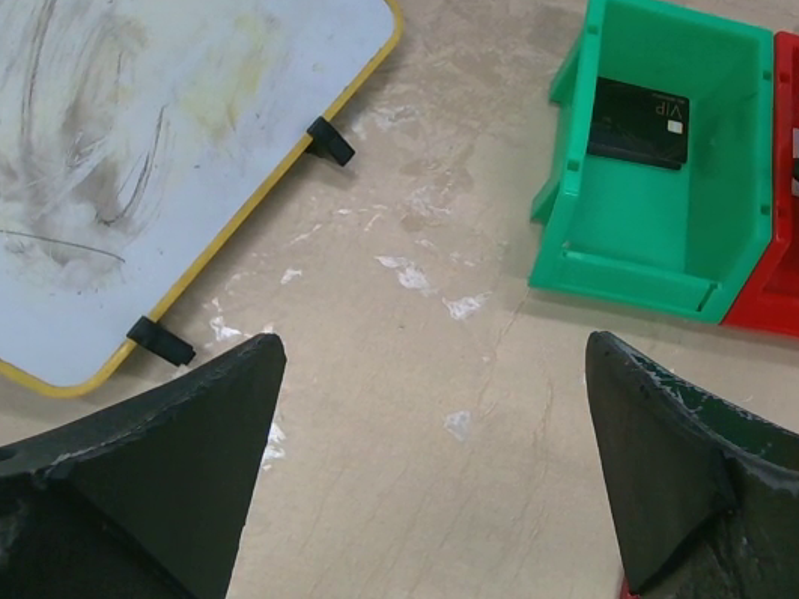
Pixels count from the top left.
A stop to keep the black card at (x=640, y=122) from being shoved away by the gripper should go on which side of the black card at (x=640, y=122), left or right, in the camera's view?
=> right
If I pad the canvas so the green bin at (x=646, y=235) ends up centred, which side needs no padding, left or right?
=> left
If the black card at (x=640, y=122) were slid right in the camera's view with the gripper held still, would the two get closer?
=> no
